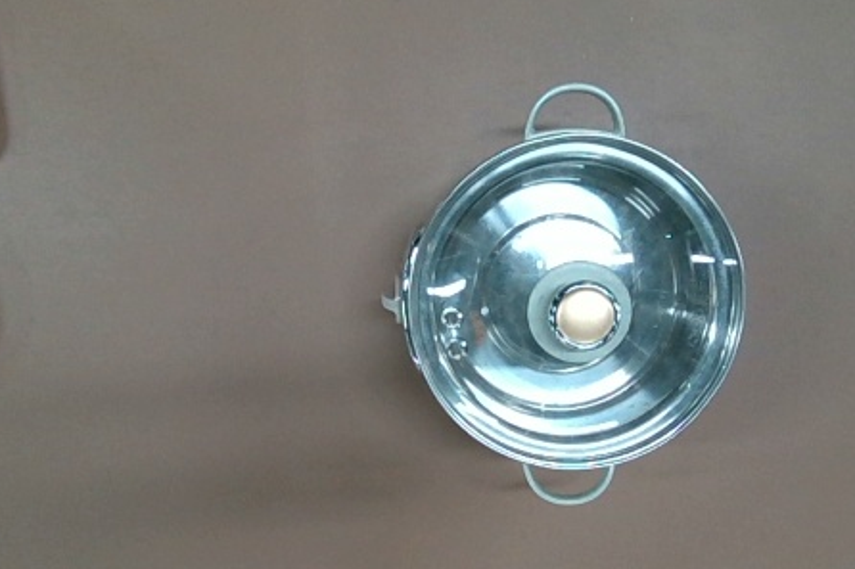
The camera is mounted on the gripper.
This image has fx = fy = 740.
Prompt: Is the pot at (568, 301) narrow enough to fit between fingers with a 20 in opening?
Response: Yes.

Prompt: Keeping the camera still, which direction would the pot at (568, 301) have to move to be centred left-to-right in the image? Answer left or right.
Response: Left.

